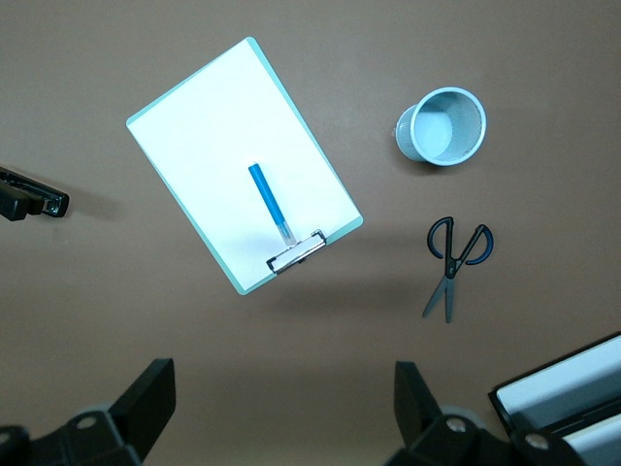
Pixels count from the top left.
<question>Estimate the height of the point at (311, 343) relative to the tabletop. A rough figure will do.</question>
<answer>It's 0 mm up.</answer>
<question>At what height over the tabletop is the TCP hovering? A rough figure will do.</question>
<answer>I'd estimate 405 mm.</answer>
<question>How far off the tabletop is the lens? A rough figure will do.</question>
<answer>The camera is at 556 mm.</answer>
